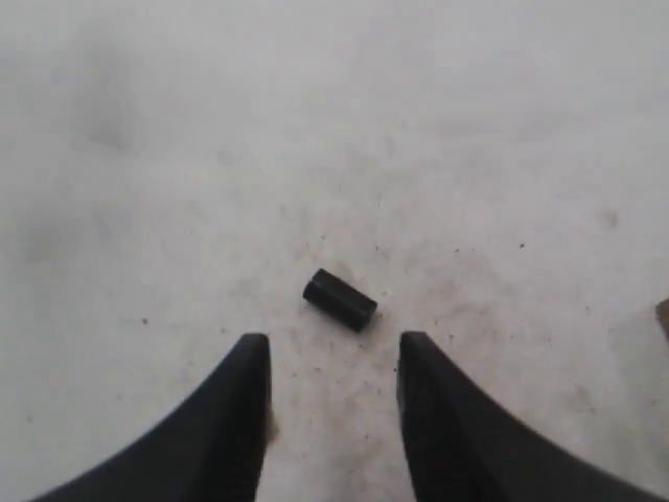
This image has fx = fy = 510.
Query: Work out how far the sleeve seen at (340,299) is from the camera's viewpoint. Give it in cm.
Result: 26.0 cm
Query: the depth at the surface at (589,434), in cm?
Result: 24.1 cm
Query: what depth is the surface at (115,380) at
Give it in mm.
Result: 262 mm
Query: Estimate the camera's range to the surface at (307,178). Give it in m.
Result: 0.310 m
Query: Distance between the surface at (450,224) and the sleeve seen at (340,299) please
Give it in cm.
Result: 8.0 cm
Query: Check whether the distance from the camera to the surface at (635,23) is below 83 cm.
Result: yes
